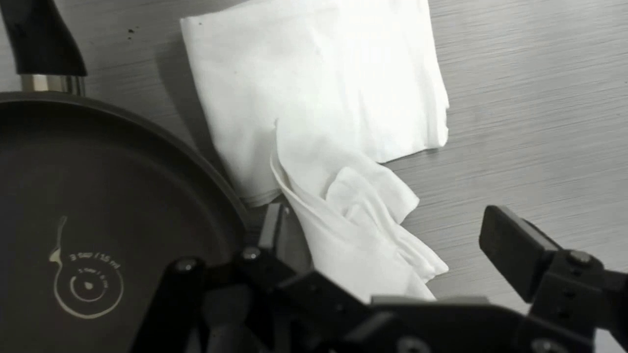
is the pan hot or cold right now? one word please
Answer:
unknown
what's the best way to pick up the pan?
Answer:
grip it by its black handle and keep it level as you lift.
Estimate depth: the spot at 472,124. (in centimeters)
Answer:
Somewhere near 31.4 cm.
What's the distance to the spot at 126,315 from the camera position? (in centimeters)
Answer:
I'd estimate 32.4 cm.
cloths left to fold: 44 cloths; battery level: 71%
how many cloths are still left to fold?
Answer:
44 cloths
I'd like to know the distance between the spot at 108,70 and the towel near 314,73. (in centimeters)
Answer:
It's about 16.9 cm.
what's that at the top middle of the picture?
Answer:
it's a folded white cloth lying flat on the surface.
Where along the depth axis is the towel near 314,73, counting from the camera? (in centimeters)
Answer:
29.1 cm.
